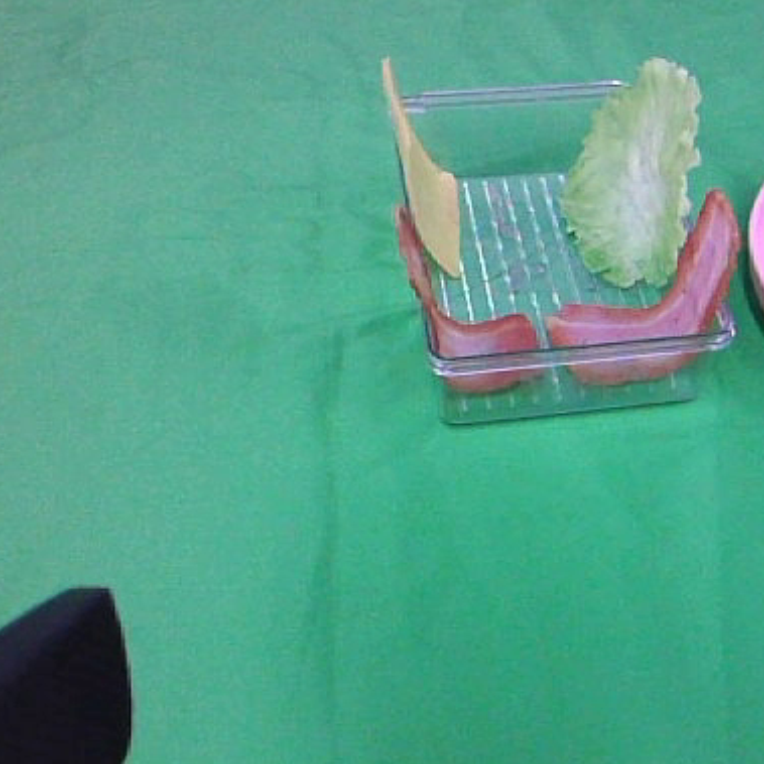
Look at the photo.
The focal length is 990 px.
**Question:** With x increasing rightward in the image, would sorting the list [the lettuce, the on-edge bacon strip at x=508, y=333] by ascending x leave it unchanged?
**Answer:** no

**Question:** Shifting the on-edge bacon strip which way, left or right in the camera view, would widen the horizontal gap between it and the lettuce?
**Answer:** left

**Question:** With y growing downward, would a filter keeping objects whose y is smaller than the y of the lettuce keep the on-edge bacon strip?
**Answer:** no

